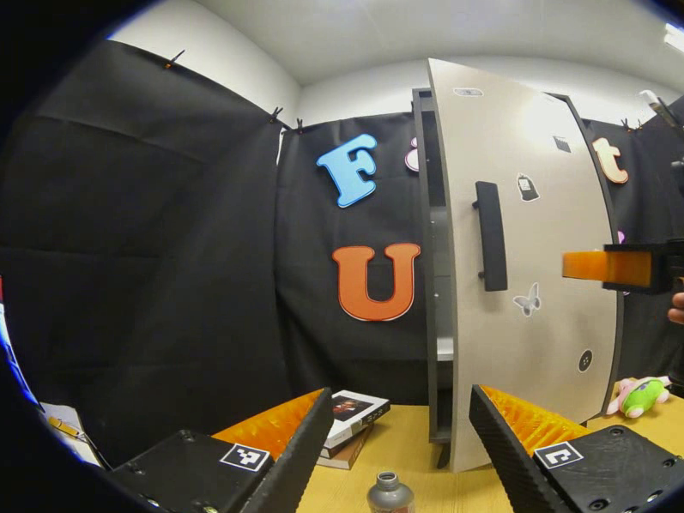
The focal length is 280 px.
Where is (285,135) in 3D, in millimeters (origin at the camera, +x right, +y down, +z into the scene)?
(-306, -660, 1214)

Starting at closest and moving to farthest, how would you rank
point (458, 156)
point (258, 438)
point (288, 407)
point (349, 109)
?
point (258, 438) < point (288, 407) < point (458, 156) < point (349, 109)

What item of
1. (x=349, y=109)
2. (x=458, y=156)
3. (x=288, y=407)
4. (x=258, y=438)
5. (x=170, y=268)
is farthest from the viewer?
(x=349, y=109)

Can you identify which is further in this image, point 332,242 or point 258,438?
point 332,242

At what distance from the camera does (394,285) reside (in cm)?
90.0

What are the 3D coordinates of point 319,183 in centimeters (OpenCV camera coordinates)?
(-10.4, -34.9, 112.8)

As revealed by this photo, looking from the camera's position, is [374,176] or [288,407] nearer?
[288,407]

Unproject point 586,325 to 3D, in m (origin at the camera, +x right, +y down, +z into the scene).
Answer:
(0.378, 0.124, 0.292)

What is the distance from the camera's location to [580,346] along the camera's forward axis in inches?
11.30

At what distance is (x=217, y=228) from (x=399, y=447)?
927 mm

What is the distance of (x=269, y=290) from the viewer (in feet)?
3.26

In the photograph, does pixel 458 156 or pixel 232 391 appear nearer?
pixel 458 156

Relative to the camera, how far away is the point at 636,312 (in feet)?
1.82

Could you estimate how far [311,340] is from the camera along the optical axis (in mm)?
979

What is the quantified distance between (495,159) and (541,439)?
372mm

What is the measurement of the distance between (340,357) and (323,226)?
55.5cm

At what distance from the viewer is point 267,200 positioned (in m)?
1.06

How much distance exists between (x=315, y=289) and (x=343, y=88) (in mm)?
1639

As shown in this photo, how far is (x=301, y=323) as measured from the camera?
986mm

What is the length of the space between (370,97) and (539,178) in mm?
1625

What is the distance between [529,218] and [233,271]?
2.882 feet

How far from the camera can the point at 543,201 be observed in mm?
312

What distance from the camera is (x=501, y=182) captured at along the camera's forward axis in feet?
1.02
